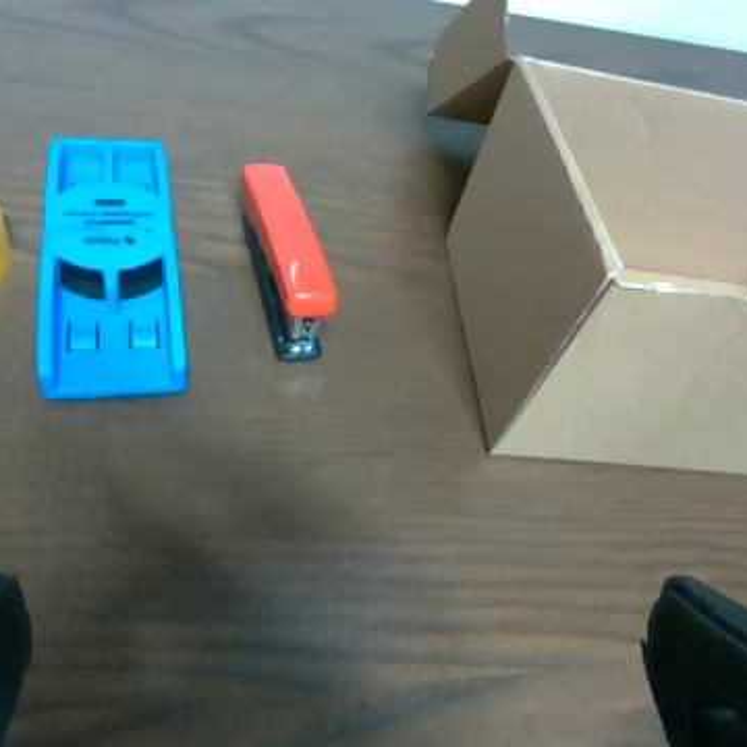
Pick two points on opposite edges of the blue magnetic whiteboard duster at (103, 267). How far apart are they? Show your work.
Real size ≈ 5.1 cm
Edges: (42, 267), (179, 267)
Size in pixels = 179 - 42 = 137 px
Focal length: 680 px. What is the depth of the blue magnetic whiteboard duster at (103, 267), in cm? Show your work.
Depth = focal length * real size / size in pixels = 680 * 5.1 / 137 = 25.3 cm
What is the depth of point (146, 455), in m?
0.240
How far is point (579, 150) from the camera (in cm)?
30.9
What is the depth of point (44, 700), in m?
0.185
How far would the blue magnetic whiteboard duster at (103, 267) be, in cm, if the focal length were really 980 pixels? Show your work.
Depth = focal length * real size / size in pixels = 980 * 5.1 / 137 = 36.5 cm
